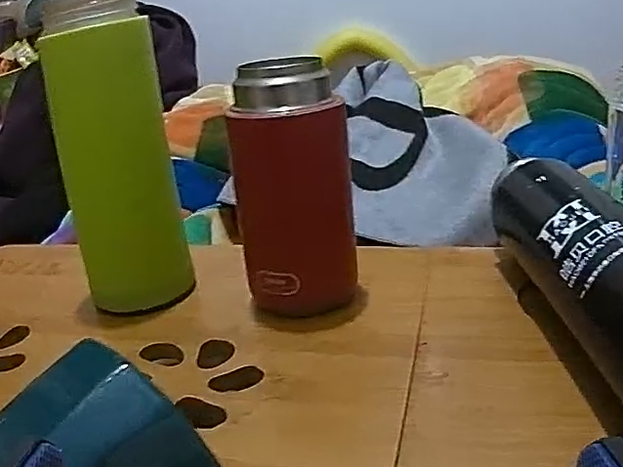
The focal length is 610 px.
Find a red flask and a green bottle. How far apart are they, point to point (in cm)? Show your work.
Red flask: at (283, 118), depth ≈ 26.9 cm
Green bottle: at (94, 48), depth ≈ 27.4 cm
Difference across the image ≈ 10.6 cm
Depth difference = 27.4 − 26.9 = 0.5 cm
Distance = √(difference across the image² + depth difference²) = √(10.6² + 0.5²) = 10.6 cm
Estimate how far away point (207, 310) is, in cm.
33.5
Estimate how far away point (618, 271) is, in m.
0.22
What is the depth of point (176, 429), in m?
0.15
